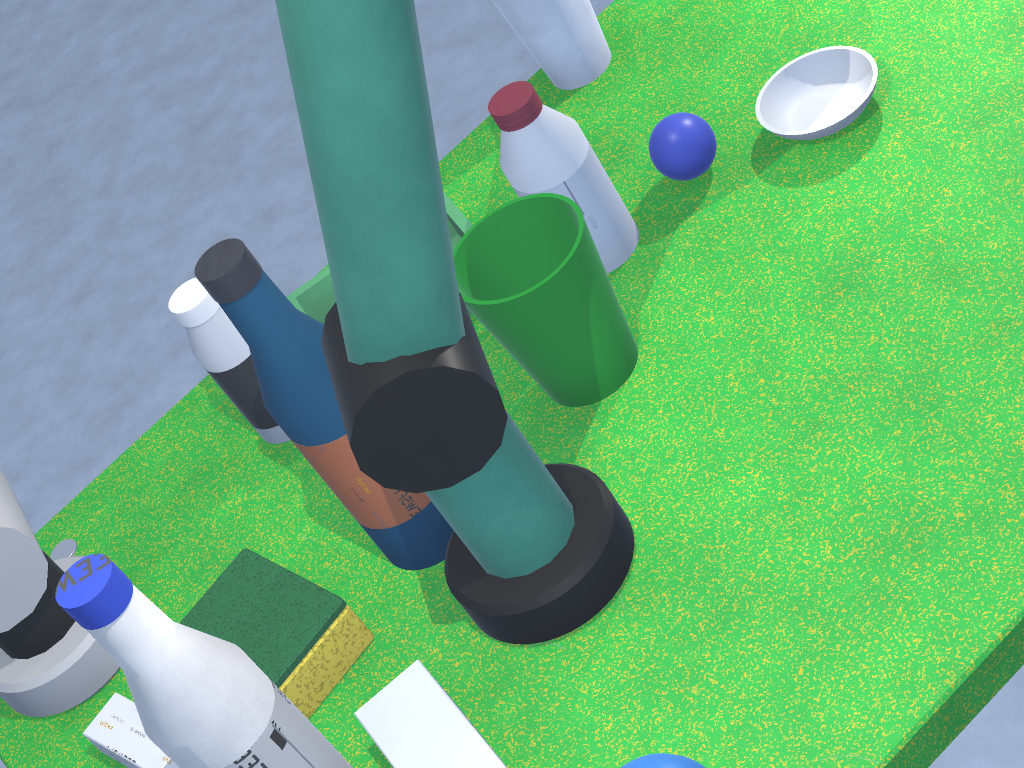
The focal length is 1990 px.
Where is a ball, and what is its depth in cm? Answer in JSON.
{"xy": [682, 146], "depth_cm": 123.9}
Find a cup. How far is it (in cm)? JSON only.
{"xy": [555, 314], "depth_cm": 111.1}
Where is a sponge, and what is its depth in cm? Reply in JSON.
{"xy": [283, 627], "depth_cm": 110.6}
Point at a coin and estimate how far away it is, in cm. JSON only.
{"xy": [64, 549], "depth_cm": 130.8}
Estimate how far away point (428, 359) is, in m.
0.943
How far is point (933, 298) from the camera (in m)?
1.102
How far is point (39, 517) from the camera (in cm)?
276.3
